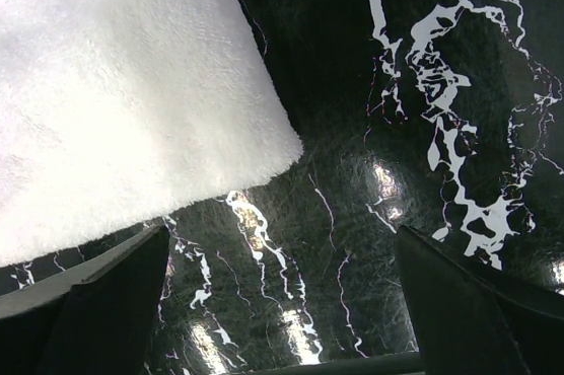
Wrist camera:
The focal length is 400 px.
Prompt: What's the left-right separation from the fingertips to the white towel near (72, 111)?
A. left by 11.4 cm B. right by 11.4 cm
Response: A

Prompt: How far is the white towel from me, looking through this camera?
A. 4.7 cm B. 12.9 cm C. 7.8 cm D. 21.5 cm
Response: D

